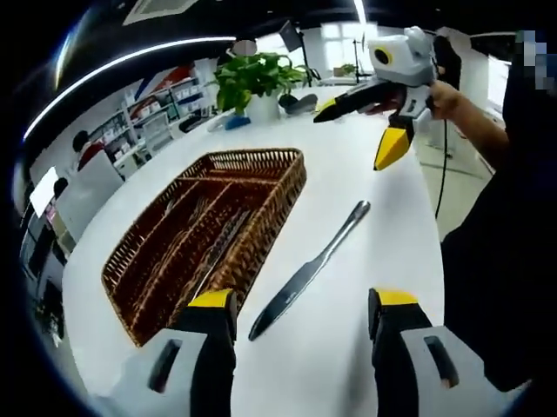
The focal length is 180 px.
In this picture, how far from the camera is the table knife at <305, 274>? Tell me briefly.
Estimated at 7.5 in.

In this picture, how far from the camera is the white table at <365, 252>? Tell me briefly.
Estimated at 7.7 in.

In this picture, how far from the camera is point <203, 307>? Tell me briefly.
Estimated at 3.2 in.

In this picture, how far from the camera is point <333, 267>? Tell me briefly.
Estimated at 7.5 in.

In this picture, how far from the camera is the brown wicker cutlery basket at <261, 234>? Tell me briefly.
Estimated at 7.9 in.

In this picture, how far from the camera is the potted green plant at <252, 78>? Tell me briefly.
Estimated at 19.2 in.

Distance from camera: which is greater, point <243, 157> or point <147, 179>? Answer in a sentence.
It would be point <147, 179>.

